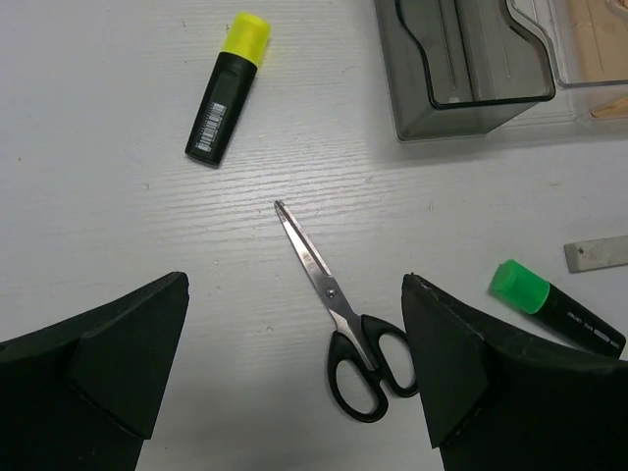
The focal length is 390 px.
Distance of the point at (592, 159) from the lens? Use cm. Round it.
About 30 cm.

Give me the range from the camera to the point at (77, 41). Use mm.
About 259 mm.

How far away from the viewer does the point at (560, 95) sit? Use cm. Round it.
About 30 cm.

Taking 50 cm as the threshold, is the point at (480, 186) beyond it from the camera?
No.

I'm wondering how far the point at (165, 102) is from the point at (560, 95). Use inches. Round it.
About 12 in.

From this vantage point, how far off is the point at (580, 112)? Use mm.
About 301 mm.

